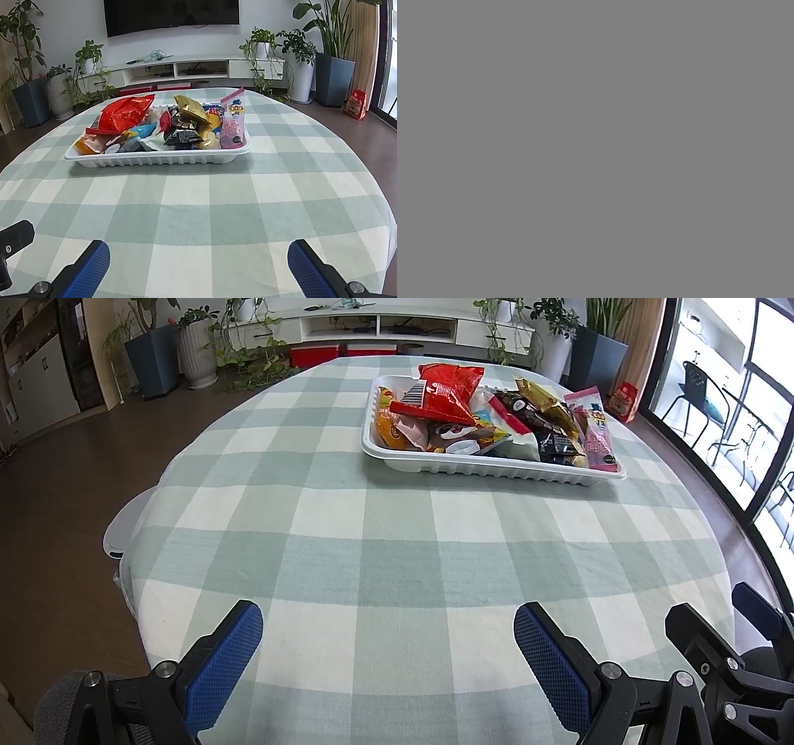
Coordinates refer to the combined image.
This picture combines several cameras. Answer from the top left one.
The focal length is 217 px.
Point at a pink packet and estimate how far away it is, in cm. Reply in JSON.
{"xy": [235, 123], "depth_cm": 28.8}
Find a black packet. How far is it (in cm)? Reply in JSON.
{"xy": [181, 137], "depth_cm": 28.1}
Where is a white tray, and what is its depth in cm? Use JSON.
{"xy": [159, 157], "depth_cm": 28.1}
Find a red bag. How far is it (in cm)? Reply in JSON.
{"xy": [123, 116], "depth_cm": 31.5}
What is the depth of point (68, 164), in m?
0.318
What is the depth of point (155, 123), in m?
0.352
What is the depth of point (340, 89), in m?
1.709
